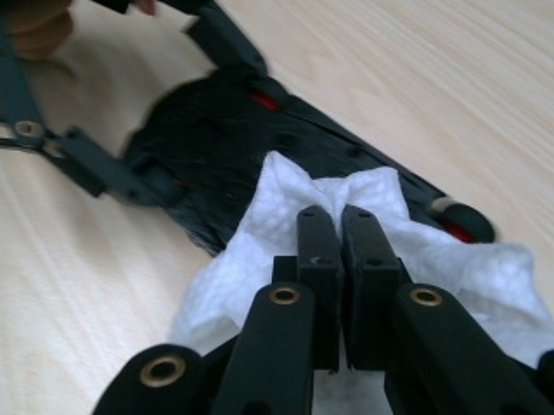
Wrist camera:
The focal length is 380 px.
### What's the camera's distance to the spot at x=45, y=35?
17cm

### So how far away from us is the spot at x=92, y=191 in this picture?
14cm

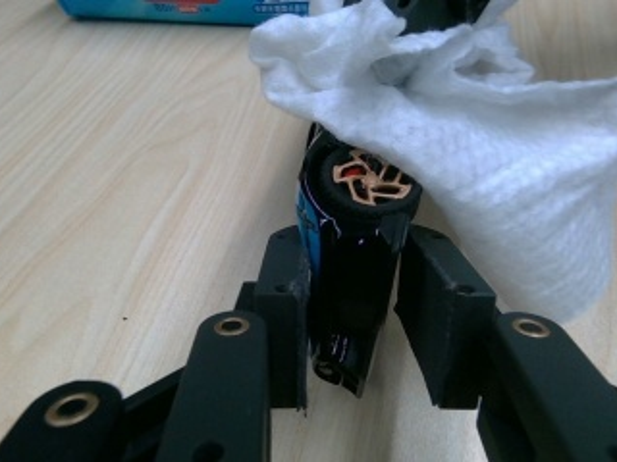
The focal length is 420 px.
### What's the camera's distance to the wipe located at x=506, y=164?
9cm

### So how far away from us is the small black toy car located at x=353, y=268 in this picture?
8cm

